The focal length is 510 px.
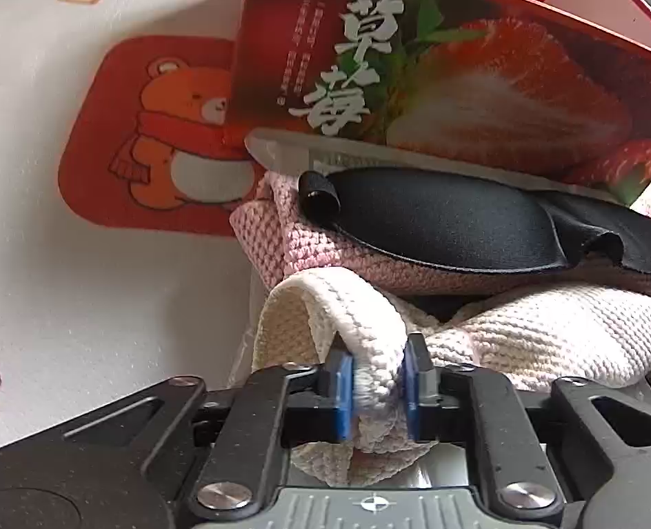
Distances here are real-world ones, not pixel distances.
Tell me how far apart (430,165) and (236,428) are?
0.797 ft

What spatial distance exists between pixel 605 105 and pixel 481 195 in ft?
0.409

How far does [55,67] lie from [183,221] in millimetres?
163

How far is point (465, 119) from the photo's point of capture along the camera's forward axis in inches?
10.92

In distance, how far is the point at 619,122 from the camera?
279 millimetres

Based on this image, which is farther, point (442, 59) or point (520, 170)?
point (520, 170)

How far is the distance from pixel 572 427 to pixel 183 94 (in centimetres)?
30.1

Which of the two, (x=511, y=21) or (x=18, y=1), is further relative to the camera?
(x=18, y=1)

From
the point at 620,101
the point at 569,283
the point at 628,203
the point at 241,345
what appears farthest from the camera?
the point at 628,203

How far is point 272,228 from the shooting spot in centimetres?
20.2

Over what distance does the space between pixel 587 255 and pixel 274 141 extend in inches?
6.70

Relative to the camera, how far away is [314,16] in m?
0.223

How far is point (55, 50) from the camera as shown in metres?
0.308

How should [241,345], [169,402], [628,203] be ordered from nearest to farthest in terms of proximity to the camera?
[169,402] → [241,345] → [628,203]

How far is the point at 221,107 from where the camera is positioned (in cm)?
31.2

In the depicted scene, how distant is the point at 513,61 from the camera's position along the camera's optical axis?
0.244 meters

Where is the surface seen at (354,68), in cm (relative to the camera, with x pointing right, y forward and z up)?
(1.3, 24.8, 9.9)

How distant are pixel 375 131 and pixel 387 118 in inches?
0.44

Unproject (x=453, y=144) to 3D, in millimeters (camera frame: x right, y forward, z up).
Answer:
(75, 293, 71)

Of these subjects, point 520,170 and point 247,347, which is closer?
point 247,347

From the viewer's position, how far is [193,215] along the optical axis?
25.9cm

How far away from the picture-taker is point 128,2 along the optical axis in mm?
362

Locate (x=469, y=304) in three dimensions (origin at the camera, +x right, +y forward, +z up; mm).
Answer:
(56, 198, -16)
